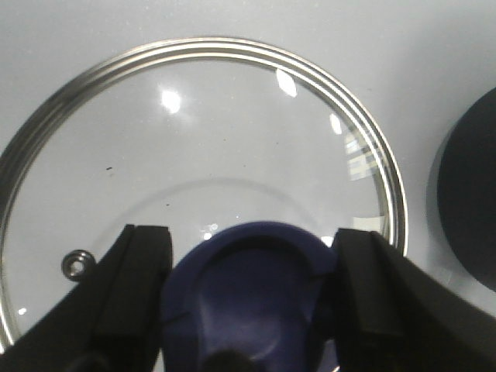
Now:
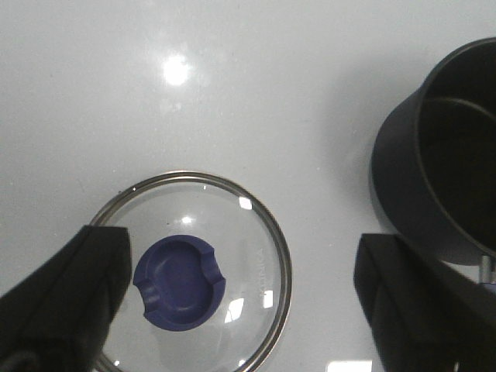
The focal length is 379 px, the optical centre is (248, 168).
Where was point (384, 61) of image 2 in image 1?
[480, 21]
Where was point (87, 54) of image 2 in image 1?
out of view
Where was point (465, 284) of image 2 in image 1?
on the gripper
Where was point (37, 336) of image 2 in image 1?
on the gripper
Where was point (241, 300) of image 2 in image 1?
hidden
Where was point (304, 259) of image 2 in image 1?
hidden
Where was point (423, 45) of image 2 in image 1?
out of view
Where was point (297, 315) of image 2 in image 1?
hidden
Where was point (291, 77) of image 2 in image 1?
[356, 24]
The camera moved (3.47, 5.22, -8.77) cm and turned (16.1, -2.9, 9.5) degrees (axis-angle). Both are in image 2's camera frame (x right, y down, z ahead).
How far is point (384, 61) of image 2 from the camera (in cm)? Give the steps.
Same point in image 1: (480, 21)
Lens distortion: small
Without the rotation = (480, 21) rotated by (-16.1, 2.9, -9.5) degrees = (470, 96)
Disparity in x = 470 - 384 = 86 px
Pixels from centre = 470 - 248 = 222 px
Depth = (focal length * move right - pixels from centre * move ahead) / disparity = (379 * 3.47 - 222 * (-8.77)) / 86 = (1315.13 - (-1946.94)) / 86 = 3262.07 / 86 = 37.9 cm
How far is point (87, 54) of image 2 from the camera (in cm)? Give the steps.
Same point in image 1: out of view, so can't triangulate
Estimated depth ≈ 34.4 cm
